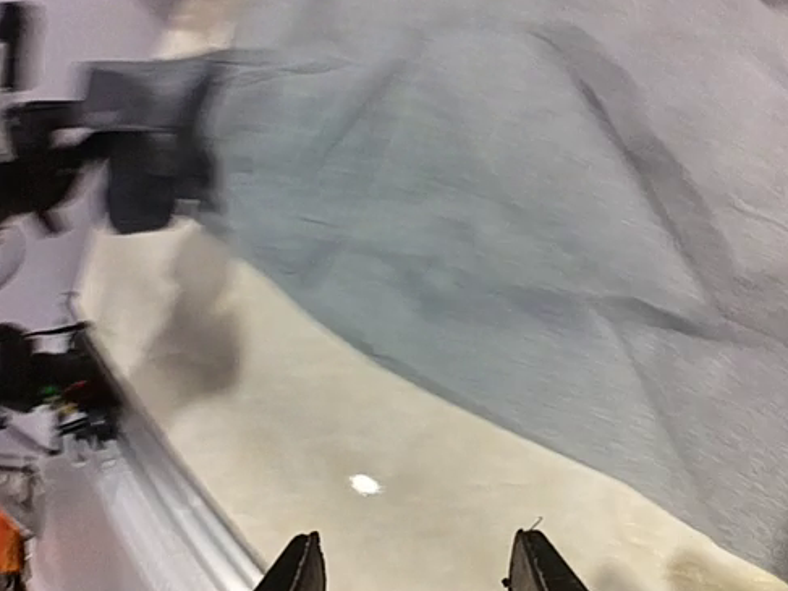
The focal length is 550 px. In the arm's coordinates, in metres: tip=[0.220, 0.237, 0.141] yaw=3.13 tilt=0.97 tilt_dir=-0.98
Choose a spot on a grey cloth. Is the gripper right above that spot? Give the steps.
Grey cloth: at (575, 148)
Spot straight below the gripper: (635, 490)
Offset right in the image ≈ -0.007 m
Offset up in the image ≈ 0.144 m
Image right, in the arm's axes = (cos(yaw), sin(yaw)) = (cos(3.13), sin(3.13)) = (-1.000, 0.012)
Image up, in the arm's axes = (-sin(yaw), cos(yaw)) = (-0.012, -1.000)
Move = offset right · image right + offset up · image up = -0.007 · (-1.000, 0.012) + 0.144 · (-0.012, -1.000) = (0.005, -0.144) m
New position = tip + move = (0.220, 0.237) + (0.005, -0.144) = (0.225, 0.093) m
Length of the move = √(0.005² + (-0.144)²) = 0.144 m
Lined up (within 0.02 m)? 0.144 ≥ 0.02, so no
